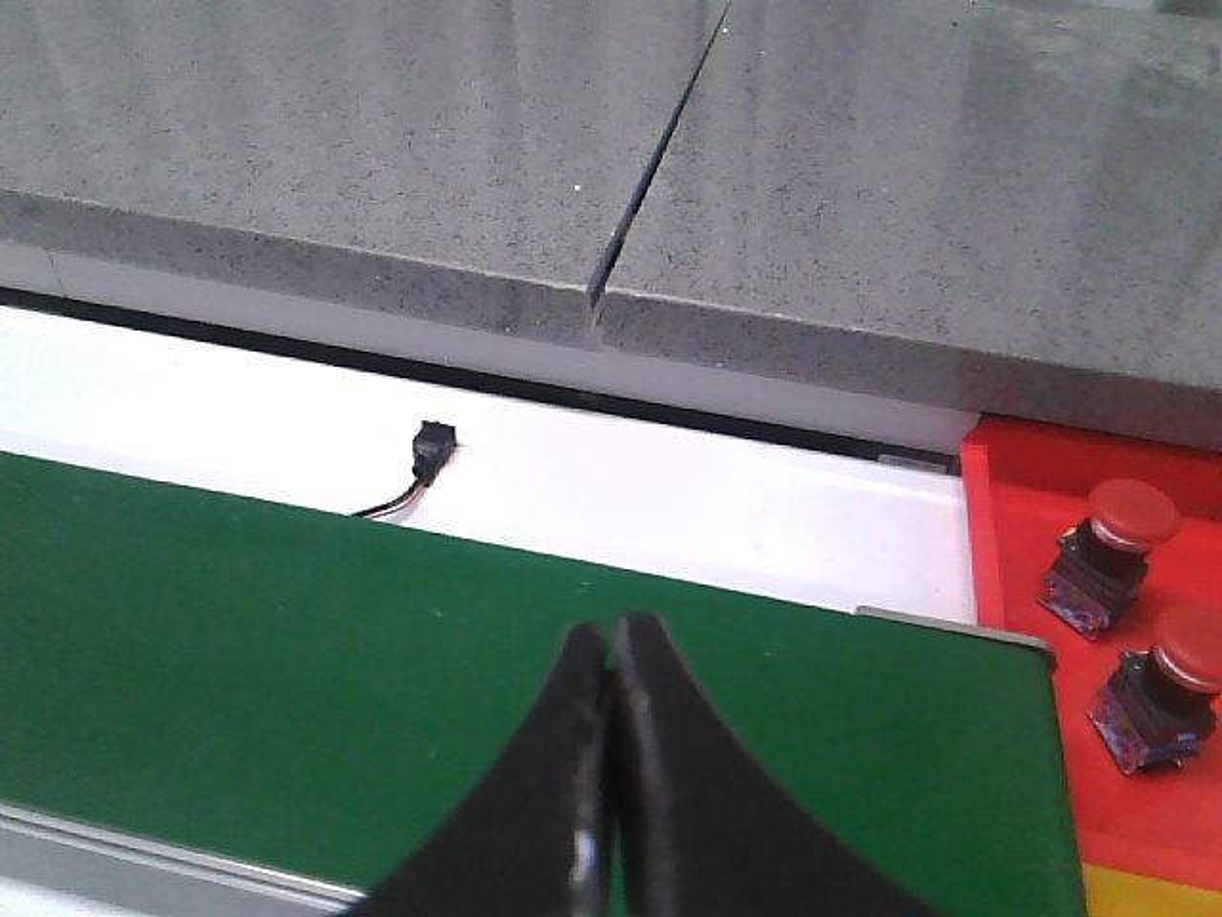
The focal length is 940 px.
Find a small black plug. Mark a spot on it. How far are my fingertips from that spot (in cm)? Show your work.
Where the fingertips would meet: pixel (628, 695), depth ≈ 11.7 cm
Small black plug: pixel (434, 444), depth ≈ 53.2 cm
Forward = object depth − fingertip depth = 53.2 − 11.7 = 41.5 cm
Right of the fingertips ≈ -9.9 cm
Down from the fingertips ≈ -2.8 cm
Straight-line distance = √(forward² + right² + down²) = √(41.5² + (-9.9)² + (-2.8)²) = 42.8 cm
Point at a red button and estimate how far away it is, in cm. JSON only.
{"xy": [1135, 511], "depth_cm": 42.6}
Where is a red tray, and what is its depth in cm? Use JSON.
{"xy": [1028, 472], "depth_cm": 53.0}
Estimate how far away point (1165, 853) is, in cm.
35.4
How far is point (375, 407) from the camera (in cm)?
57.3
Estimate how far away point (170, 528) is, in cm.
40.1
